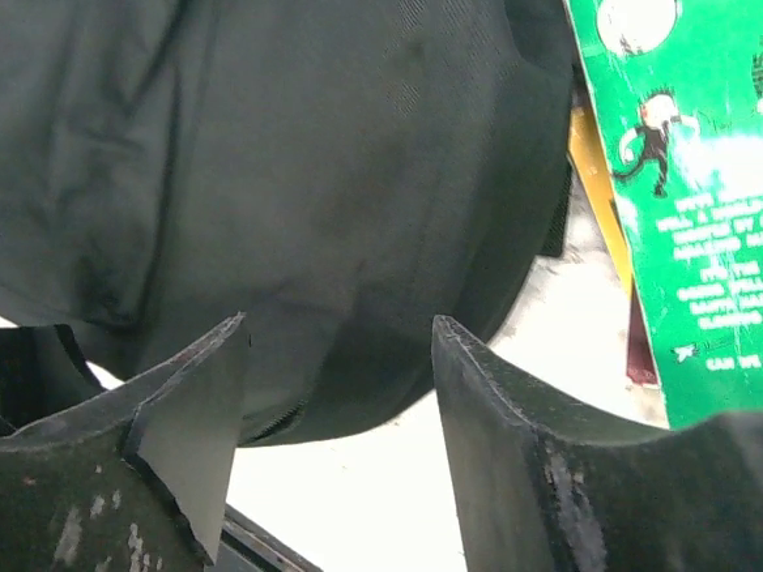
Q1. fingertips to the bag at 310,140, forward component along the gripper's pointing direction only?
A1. 0.114 m

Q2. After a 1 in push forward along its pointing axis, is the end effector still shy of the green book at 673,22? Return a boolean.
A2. true

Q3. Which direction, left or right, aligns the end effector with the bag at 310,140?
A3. left

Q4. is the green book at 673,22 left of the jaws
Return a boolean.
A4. false

